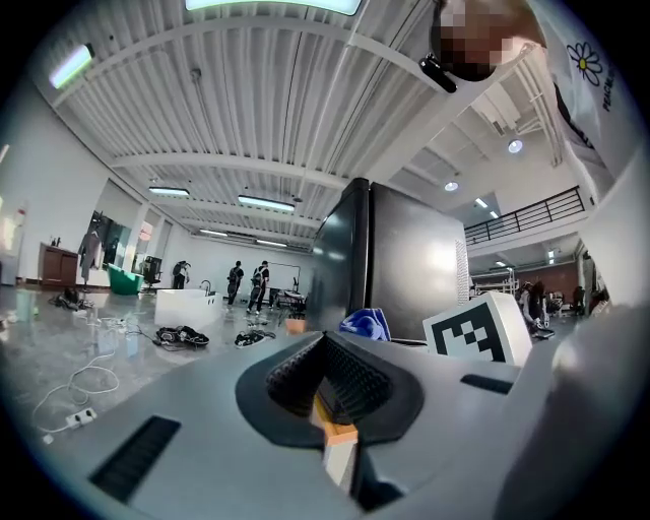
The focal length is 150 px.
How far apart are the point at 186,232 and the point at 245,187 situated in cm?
336.8

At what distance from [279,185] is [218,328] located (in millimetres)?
3071

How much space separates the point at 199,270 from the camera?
4.273 metres

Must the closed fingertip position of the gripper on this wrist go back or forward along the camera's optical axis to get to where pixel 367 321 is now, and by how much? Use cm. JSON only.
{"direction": "forward", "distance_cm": 10.0}

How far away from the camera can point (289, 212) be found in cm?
412.6

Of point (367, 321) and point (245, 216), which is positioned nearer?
point (367, 321)

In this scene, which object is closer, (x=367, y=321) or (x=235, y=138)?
(x=367, y=321)

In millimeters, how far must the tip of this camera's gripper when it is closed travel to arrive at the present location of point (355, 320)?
120

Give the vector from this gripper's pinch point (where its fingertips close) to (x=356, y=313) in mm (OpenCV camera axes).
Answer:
(43, 32, 112)

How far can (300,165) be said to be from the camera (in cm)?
234.0

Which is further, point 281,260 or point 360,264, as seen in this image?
point 281,260

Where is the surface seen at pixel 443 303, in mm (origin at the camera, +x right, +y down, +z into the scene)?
(283, 109, 300)

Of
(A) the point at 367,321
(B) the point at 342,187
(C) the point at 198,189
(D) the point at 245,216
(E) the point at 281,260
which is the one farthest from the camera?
(E) the point at 281,260

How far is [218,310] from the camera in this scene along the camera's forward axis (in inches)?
120.18

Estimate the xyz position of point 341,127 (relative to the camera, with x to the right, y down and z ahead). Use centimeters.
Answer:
(23.6, -164.3, 160.0)

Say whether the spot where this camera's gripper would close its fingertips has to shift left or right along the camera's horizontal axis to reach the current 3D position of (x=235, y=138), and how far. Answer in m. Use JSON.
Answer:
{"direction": "left", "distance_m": 1.318}

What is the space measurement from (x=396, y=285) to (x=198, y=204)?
5.176 metres

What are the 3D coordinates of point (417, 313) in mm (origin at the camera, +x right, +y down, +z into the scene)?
(193, 115, 274)

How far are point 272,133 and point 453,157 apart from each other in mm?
4782

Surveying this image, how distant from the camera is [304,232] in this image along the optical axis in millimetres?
4795

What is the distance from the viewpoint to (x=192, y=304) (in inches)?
82.15

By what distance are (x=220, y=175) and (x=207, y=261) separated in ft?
10.089

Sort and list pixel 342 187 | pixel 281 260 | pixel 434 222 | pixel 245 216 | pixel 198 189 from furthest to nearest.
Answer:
pixel 281 260 > pixel 245 216 > pixel 198 189 > pixel 342 187 > pixel 434 222

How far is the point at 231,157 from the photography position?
2.084m

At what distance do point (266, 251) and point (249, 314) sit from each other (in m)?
2.002

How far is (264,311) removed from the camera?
4.236 m

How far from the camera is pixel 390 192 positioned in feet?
1.024
